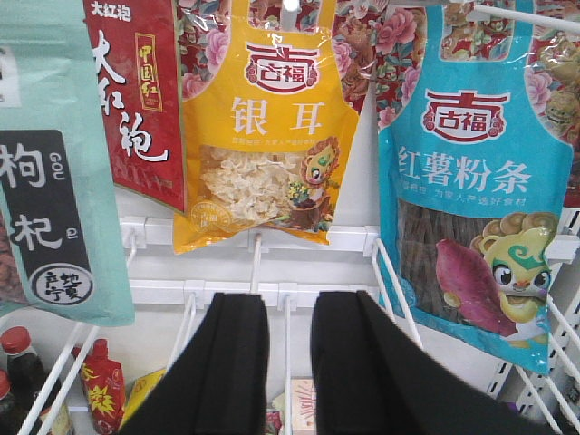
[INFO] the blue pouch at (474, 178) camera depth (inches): 16.4
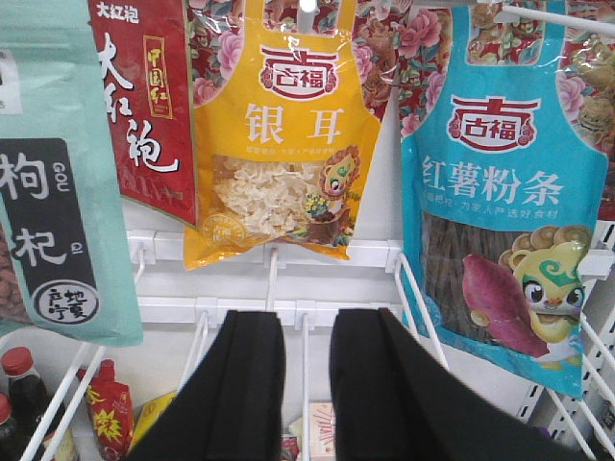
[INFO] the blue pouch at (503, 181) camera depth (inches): 16.3
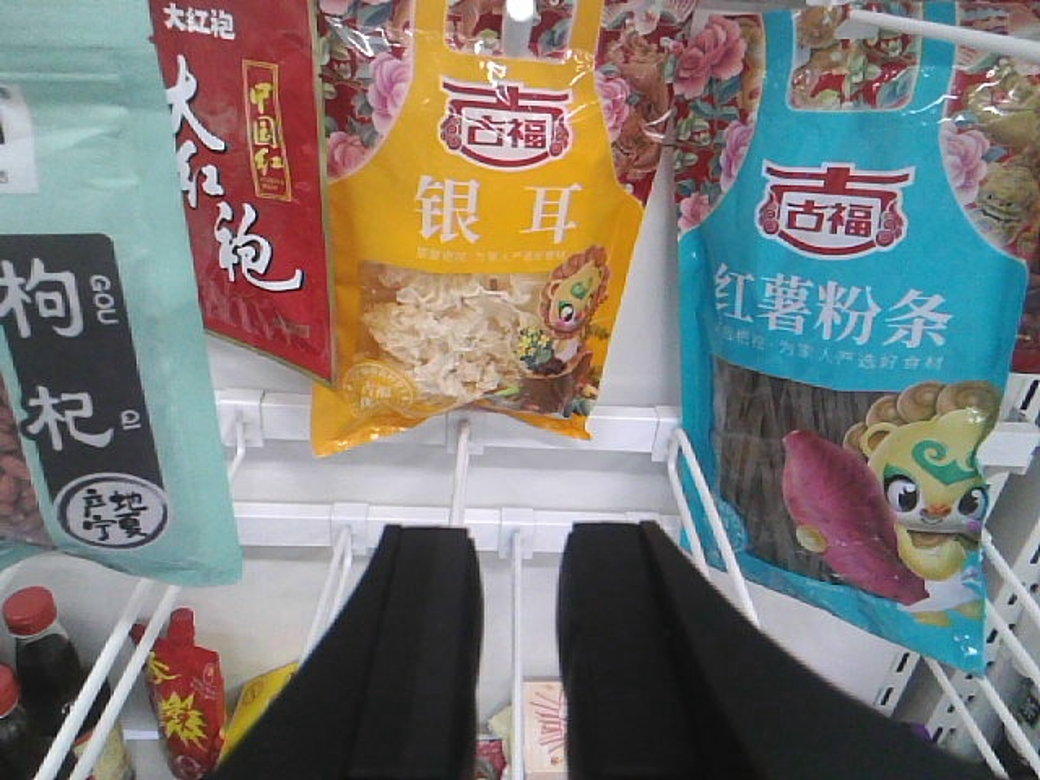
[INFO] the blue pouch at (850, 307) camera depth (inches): 16.3
